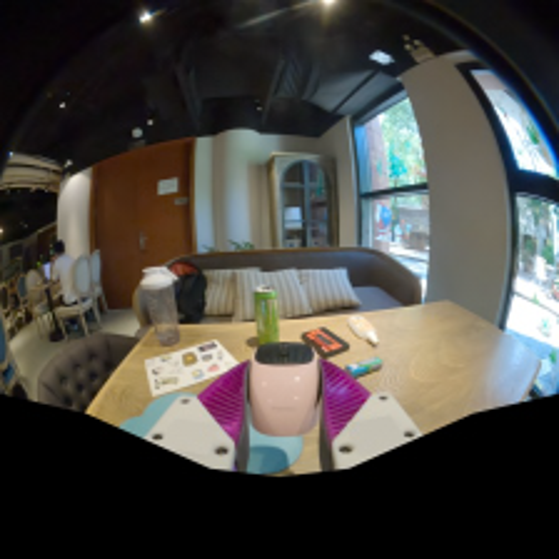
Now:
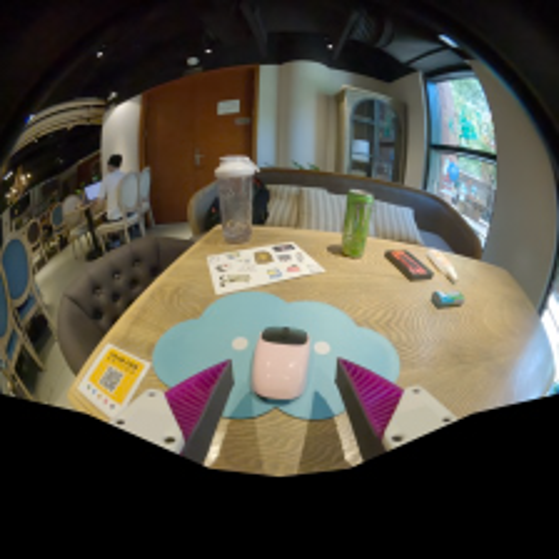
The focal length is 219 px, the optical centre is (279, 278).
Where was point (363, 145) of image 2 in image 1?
[295, 212]
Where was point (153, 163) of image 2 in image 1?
[102, 245]
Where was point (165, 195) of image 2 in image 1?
[115, 279]
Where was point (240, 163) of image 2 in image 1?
[160, 275]
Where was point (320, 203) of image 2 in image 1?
[253, 284]
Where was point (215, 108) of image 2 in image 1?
[156, 188]
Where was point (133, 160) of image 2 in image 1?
[85, 241]
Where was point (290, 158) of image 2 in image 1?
[227, 236]
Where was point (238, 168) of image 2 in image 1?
[159, 280]
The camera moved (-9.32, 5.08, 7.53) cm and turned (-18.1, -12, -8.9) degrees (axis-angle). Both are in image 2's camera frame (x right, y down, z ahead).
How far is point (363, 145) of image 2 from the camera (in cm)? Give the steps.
Same point in image 1: (295, 212)
Lens distortion: too large to triangulate
Depth ≈ 204.0 cm
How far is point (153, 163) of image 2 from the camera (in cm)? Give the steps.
Same point in image 1: (102, 245)
Lens distortion: too large to triangulate
Depth ≈ 259.3 cm
